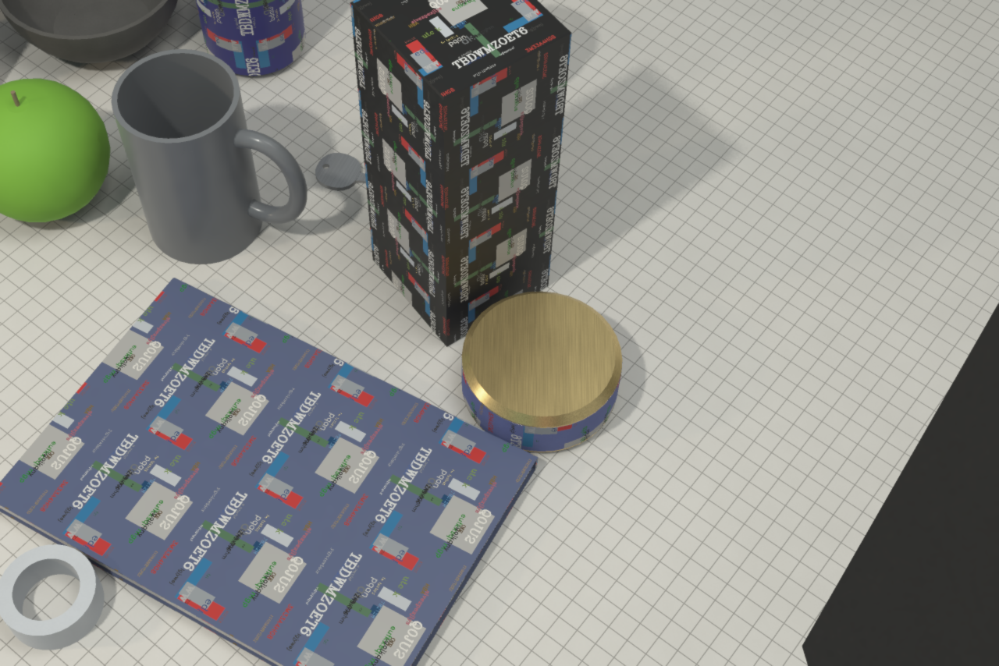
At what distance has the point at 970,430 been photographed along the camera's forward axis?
0.375 meters

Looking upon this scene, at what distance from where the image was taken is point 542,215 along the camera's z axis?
0.732 meters

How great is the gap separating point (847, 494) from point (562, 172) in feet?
0.853

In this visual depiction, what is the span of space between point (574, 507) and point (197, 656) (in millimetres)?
202

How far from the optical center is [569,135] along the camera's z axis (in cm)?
85.9

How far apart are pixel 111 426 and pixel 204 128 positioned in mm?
184

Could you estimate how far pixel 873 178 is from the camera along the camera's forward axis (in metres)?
0.846

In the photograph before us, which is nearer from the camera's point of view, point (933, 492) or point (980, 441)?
point (980, 441)

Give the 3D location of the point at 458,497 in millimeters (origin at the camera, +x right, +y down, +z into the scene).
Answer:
(-21, 84, 707)

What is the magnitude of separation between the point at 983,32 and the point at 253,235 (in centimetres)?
49.8

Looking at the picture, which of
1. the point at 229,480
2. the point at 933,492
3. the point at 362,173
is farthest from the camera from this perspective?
the point at 362,173

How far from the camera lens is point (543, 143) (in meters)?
0.681

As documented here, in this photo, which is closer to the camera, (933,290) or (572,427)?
(572,427)

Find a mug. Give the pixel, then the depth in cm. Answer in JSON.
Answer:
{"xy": [202, 168], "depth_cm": 73.2}

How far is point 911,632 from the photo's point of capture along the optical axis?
17.11 inches

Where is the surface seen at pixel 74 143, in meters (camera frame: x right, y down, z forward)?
(-0.235, -0.105, 0.765)

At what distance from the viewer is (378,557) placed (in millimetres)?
687

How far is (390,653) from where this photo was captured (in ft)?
2.167

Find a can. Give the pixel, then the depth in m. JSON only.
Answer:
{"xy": [541, 370], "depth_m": 0.723}
